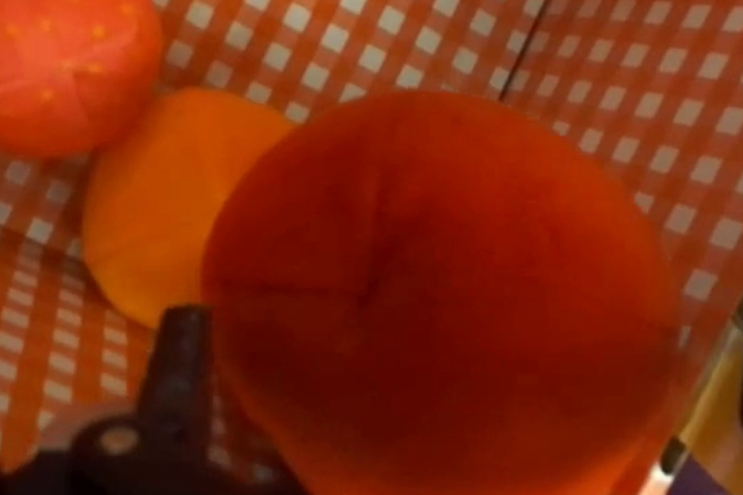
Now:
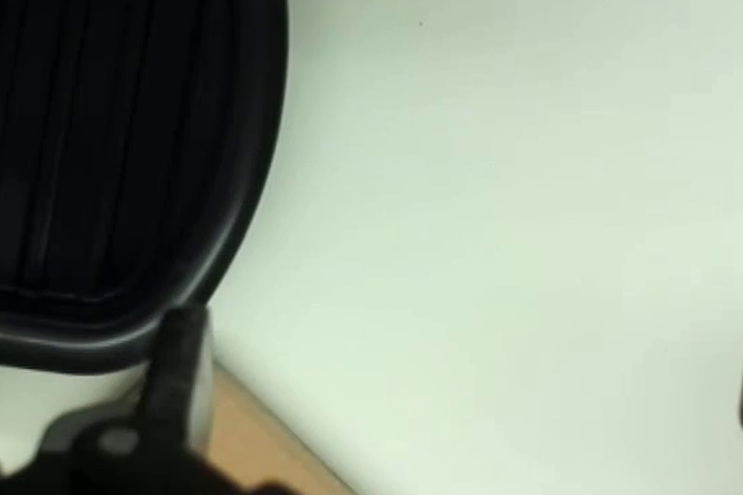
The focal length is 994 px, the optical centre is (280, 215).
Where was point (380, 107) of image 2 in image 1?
out of view
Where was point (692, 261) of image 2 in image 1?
out of view
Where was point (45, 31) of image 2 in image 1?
out of view
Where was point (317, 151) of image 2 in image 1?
out of view
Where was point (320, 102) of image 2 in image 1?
out of view
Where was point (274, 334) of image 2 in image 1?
out of view
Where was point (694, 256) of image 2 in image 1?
out of view
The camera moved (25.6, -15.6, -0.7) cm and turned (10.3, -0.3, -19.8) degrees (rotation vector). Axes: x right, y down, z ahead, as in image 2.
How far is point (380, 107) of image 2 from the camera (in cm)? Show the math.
In image 1: out of view, so can't triangulate
Depth by eye ≈ 29.9 cm
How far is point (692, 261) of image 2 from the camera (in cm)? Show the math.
In image 1: out of view, so can't triangulate
Depth by eye ≈ 31.8 cm
